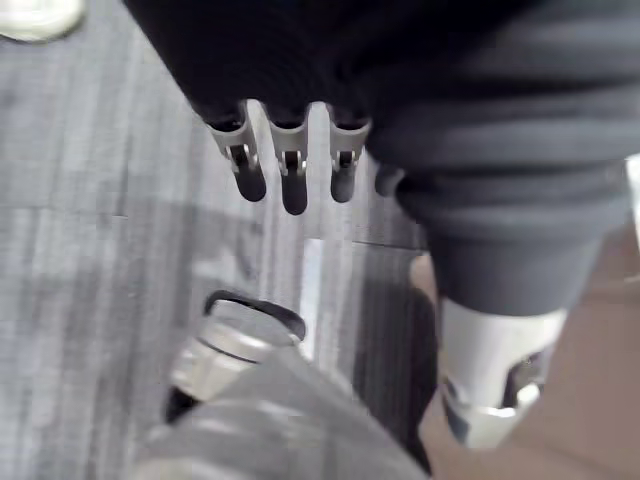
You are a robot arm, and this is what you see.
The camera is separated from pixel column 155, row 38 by 0.072m.
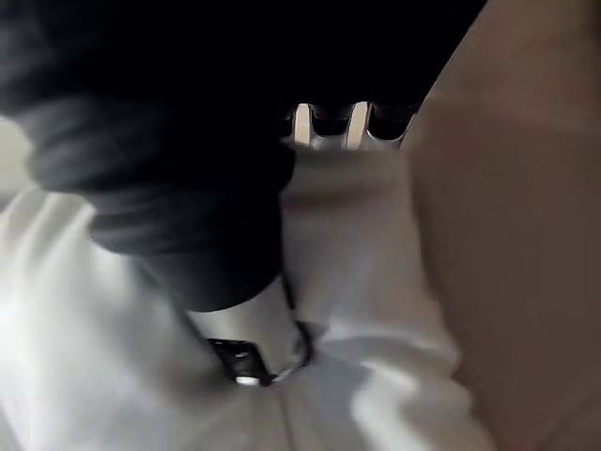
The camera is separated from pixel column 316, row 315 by 0.126m.
